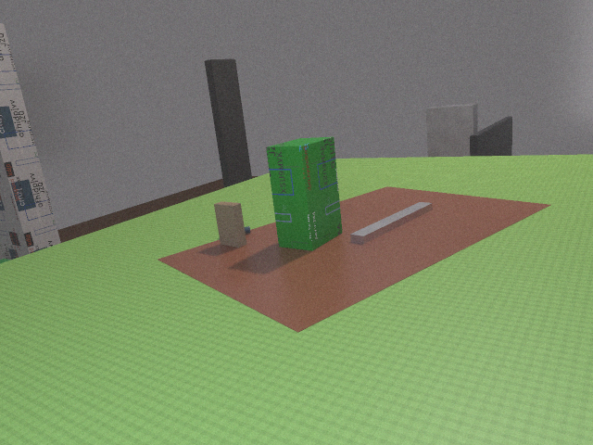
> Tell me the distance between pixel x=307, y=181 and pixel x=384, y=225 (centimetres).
12.9
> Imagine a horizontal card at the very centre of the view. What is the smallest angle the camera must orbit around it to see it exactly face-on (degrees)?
74
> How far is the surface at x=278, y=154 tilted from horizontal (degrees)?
90
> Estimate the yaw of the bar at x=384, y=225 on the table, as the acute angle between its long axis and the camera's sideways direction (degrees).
46
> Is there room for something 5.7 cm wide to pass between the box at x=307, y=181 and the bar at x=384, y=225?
no
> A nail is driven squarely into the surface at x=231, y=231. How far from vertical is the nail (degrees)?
90
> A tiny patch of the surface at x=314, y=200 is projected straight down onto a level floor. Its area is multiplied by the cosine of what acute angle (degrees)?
90
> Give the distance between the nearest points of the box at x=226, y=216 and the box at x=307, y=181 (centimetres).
5.2
